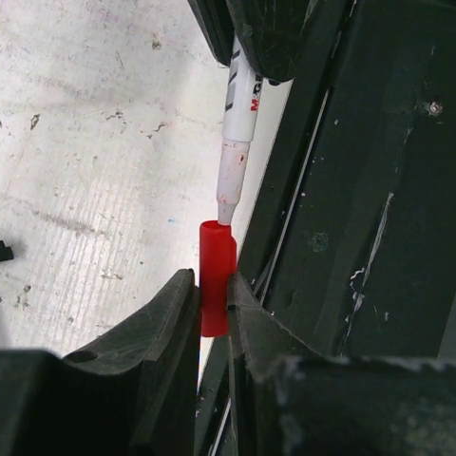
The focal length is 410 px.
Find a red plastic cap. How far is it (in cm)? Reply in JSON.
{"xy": [217, 255], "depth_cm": 13.9}
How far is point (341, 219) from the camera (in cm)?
29.2
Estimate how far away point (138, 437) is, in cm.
6.1
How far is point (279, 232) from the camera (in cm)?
28.9
